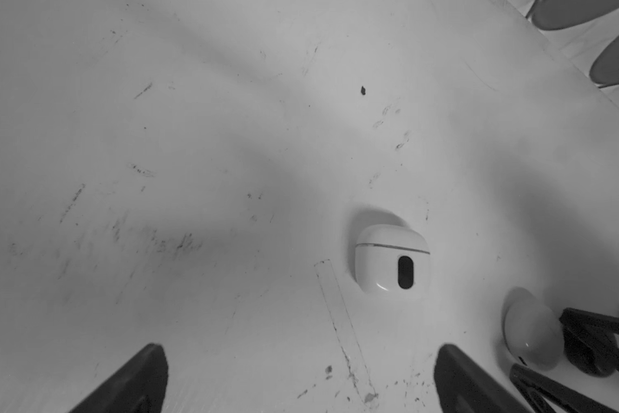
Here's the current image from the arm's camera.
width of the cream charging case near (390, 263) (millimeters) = 52
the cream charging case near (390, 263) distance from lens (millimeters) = 169
